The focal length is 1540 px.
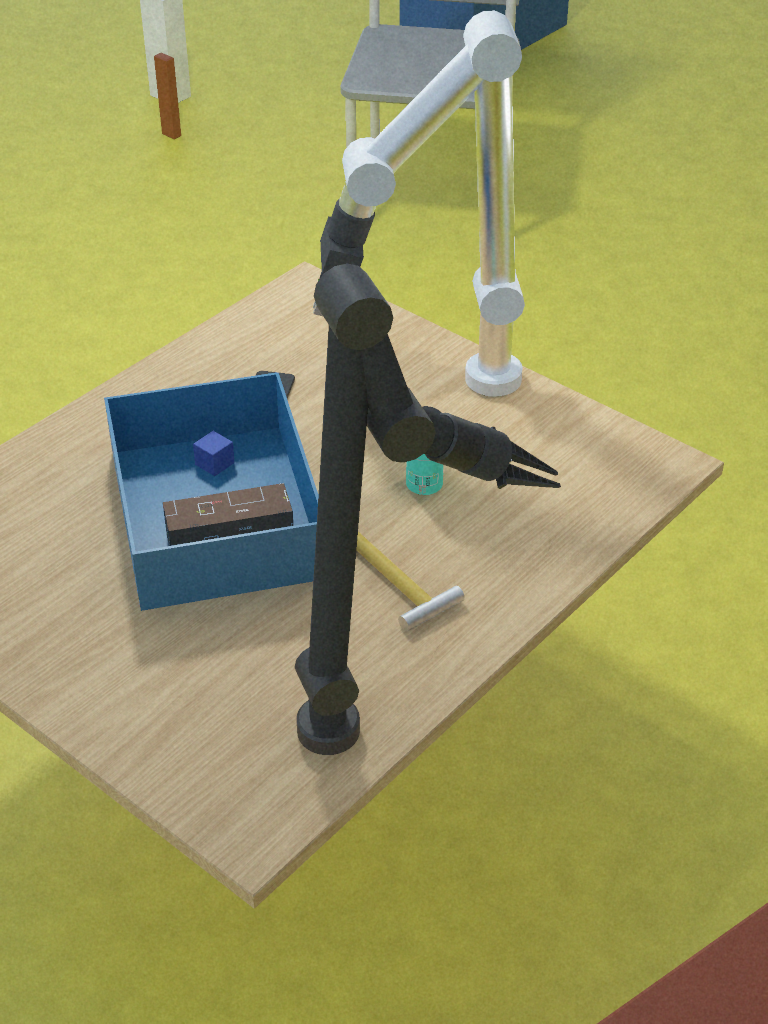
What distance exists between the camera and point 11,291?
163.16 inches

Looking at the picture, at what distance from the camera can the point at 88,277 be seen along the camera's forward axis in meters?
4.20

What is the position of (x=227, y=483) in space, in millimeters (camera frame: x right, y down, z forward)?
(-266, -48, 2616)

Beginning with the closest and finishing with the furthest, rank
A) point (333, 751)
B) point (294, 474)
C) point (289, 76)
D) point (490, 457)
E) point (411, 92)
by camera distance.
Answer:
point (490, 457) → point (333, 751) → point (294, 474) → point (411, 92) → point (289, 76)

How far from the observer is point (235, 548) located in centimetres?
235.5

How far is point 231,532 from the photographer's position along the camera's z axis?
2450 mm

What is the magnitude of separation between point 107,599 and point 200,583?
15.3 cm

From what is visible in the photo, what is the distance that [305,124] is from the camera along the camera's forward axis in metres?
4.85

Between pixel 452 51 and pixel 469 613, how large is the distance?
2.30 m

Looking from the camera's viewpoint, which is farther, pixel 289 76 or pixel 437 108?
pixel 289 76

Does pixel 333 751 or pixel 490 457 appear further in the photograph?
pixel 333 751

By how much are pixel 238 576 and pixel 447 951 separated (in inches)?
30.17

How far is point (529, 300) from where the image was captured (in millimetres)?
4109

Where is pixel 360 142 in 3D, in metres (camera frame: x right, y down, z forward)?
(-0.038, -0.601, 2.503)

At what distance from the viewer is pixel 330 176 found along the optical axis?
4606mm

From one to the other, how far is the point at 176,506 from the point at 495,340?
2.193 ft

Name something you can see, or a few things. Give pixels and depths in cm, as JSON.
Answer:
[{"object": "block", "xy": [213, 453], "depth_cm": 260.0}, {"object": "box", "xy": [227, 514], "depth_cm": 244.7}]

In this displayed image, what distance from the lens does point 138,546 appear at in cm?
249.8
